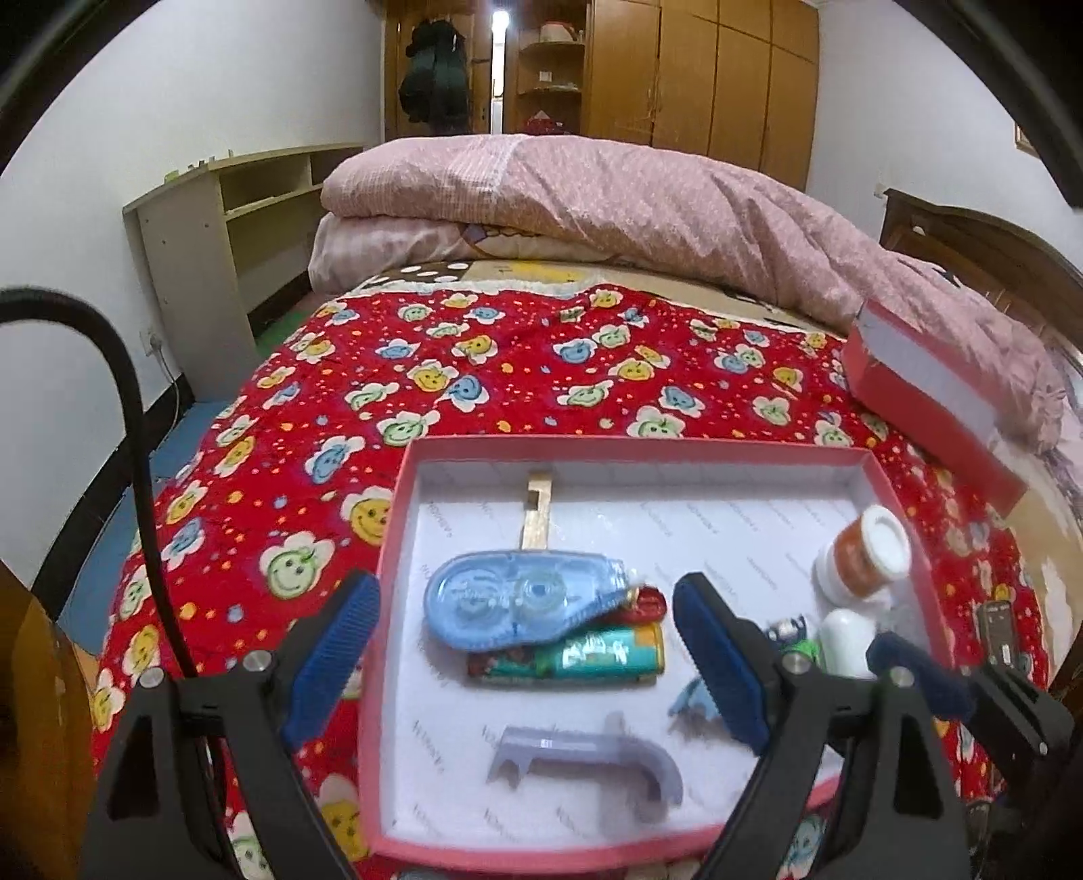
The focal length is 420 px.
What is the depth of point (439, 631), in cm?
14.6
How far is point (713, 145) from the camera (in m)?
1.892
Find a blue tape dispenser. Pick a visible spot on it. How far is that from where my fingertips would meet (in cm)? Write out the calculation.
Where the fingertips would meet: pixel (523, 571), depth ≈ 13.1 cm
Blue tape dispenser: pixel (491, 600), depth ≈ 14.9 cm
Forward = object depth − fingertip depth = 14.9 − 13.1 = 1.8 cm
Right of the fingertips ≈ -1.2 cm
Down from the fingertips ≈ 1.7 cm
Straight-line distance = √(forward² + right² + down²) = √(1.8² + (-1.2)² + 1.7²) = 2.8 cm
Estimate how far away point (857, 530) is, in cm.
15.1
